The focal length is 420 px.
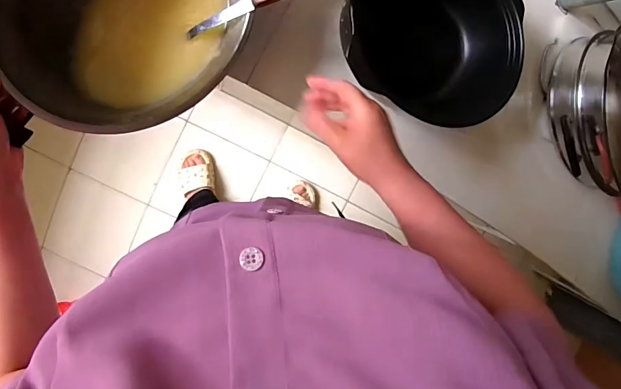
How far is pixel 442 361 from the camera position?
0.652 ft

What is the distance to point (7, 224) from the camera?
0.303m

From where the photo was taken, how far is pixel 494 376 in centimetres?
18.6

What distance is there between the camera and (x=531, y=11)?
0.682m

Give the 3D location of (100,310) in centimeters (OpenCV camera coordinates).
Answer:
(-12.4, 6.8, 21.6)

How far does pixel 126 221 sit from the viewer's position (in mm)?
1227

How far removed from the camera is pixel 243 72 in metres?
0.547

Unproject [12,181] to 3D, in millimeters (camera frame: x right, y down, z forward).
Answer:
(-279, -18, 316)

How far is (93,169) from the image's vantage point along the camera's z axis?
1.154 m

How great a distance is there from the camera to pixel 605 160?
51.3 cm

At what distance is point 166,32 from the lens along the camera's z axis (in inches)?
19.41
